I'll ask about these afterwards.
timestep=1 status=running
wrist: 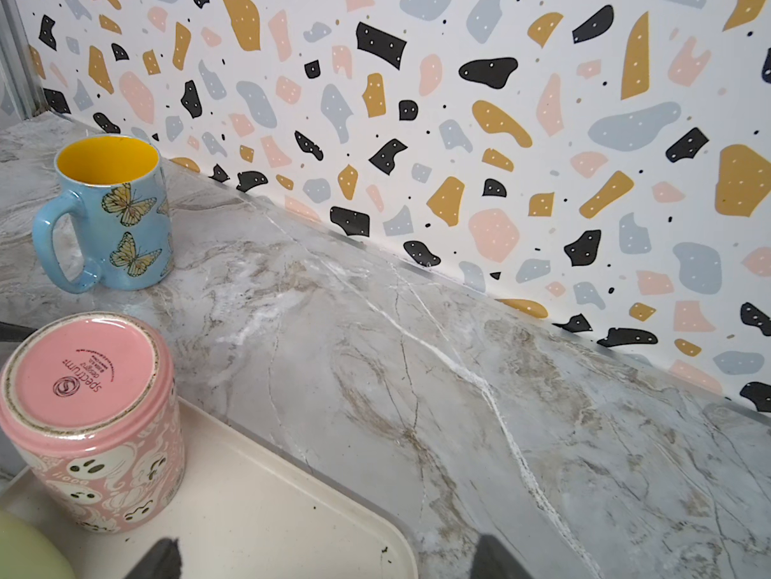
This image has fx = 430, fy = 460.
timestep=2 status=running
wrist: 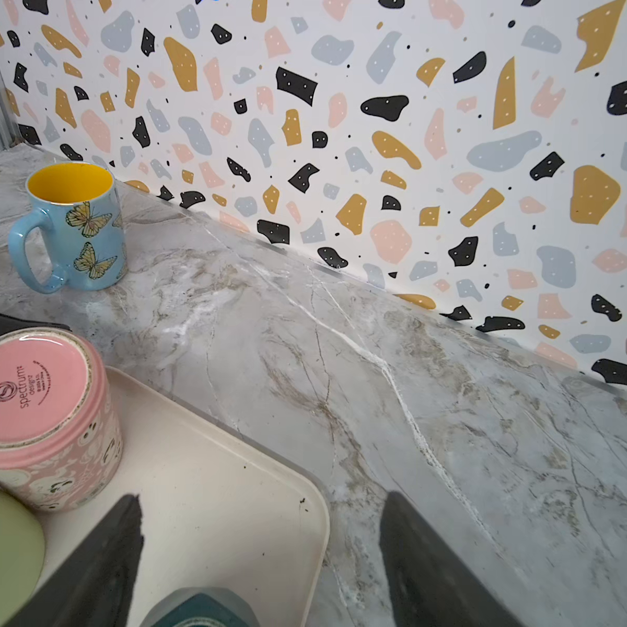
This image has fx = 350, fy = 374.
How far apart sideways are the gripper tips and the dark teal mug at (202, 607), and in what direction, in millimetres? Left: 26 mm
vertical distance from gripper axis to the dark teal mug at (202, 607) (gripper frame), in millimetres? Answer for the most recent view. Down: 102 mm
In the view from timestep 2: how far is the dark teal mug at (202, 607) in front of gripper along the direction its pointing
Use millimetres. 26 mm
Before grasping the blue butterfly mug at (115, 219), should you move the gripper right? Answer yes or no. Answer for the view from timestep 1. No
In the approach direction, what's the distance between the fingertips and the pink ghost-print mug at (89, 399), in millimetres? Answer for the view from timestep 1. 120 mm
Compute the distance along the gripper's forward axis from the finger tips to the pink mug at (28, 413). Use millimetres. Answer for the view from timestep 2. 98 mm
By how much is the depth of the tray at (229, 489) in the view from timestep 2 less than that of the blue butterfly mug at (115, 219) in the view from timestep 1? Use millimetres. 68 mm
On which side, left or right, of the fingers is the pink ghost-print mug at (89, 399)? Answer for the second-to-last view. Left
